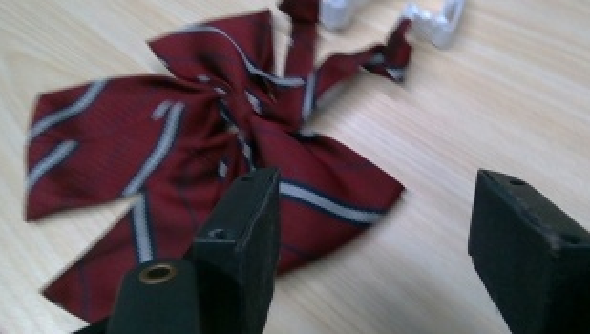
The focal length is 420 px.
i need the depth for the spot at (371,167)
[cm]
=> 14.6 cm
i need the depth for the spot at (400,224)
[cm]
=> 14.2 cm
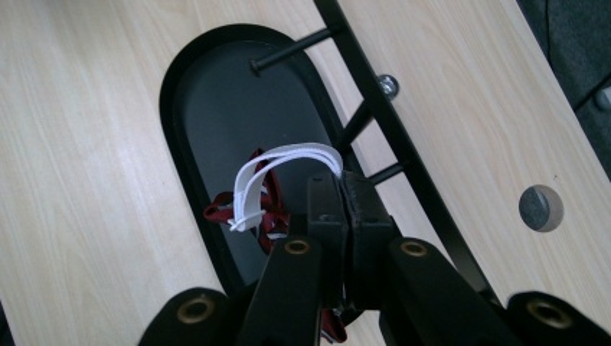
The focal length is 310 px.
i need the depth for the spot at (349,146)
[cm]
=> 26.9 cm
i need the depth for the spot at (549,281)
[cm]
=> 32.1 cm
